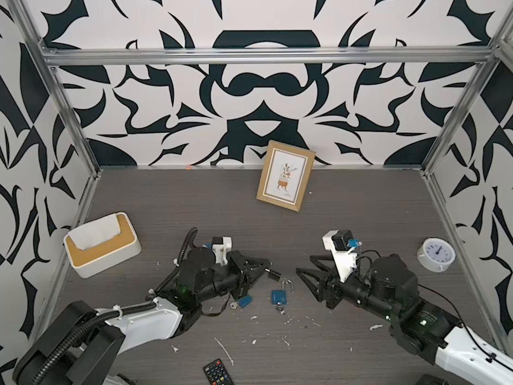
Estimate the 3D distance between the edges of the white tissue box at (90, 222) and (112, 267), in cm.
14.0
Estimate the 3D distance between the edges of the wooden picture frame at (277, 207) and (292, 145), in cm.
19.8
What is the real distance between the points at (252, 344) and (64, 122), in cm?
86.7
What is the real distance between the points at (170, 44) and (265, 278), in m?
0.678
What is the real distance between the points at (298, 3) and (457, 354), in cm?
81.6
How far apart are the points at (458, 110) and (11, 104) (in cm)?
125.0
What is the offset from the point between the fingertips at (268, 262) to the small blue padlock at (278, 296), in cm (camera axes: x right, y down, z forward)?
3.2, 10.6, 10.1
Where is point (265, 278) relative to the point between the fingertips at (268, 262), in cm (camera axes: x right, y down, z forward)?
0.1, 6.5, 13.7
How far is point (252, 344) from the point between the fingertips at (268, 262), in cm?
21.1
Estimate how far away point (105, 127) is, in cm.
114.7
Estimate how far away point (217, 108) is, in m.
1.105
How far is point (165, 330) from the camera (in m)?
0.622
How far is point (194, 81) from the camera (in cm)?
102.9
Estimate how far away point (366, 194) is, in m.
1.217
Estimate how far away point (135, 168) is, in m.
1.281
